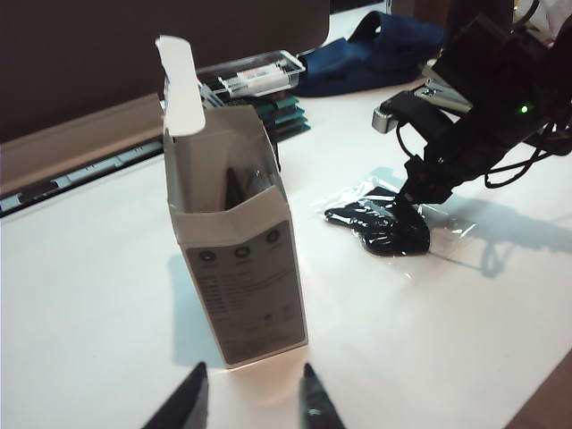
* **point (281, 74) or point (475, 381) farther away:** Point (281, 74)
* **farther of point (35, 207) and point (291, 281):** Point (35, 207)
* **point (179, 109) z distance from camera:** 22.7 cm
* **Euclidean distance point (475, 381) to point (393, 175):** 30.2 cm
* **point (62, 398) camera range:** 35.8 cm
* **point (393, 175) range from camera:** 57.8 cm
